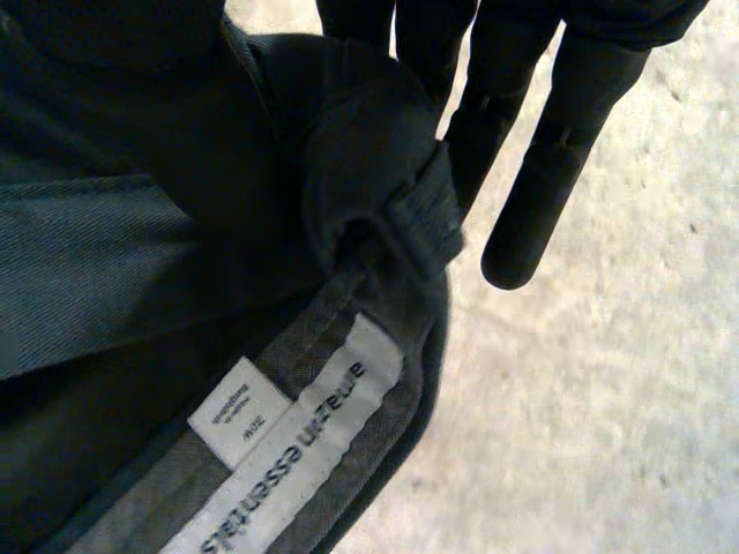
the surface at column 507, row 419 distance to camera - 47.8 cm
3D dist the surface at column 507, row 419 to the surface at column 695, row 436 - 19.1 cm
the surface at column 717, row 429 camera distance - 46.1 cm
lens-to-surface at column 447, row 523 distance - 47.9 cm
